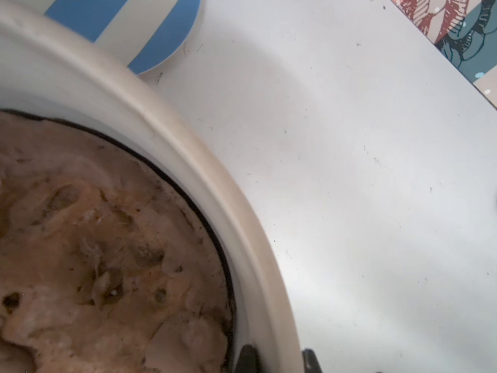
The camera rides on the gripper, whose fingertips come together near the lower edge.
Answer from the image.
(1) What is the striped plate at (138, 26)'s position relative to the fingertips, in the tool frame in inches? Just the number. Use signs: + is right and up and forward.
Solution: (-4.7, +4.9, +7.7)
